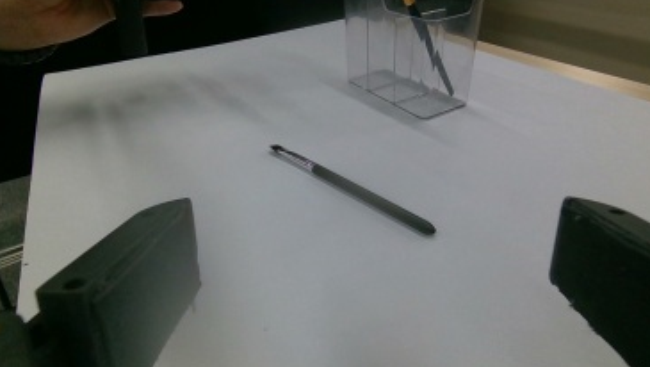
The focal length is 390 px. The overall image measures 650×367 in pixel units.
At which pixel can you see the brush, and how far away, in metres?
[351, 189], 0.259 metres

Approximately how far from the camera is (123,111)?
40.4 centimetres

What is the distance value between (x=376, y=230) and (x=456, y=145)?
0.119 meters

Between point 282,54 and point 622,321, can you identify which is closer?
point 622,321

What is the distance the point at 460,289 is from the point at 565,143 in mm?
181

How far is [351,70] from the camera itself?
0.413m

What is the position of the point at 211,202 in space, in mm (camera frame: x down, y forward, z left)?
(13, 266, 77)

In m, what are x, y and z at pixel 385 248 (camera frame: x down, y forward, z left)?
(0.037, 0.218, -0.034)

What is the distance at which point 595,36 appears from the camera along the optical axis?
120.7cm

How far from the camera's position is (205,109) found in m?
0.394

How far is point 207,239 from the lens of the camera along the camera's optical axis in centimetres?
23.6

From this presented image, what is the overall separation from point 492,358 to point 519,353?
1.2cm

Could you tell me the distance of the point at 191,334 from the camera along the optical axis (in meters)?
0.183

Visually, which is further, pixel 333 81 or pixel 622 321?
pixel 333 81

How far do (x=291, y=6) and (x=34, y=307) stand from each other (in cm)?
98.3

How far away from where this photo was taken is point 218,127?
1.172ft

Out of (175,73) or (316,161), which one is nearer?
(316,161)

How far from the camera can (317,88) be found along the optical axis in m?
0.419
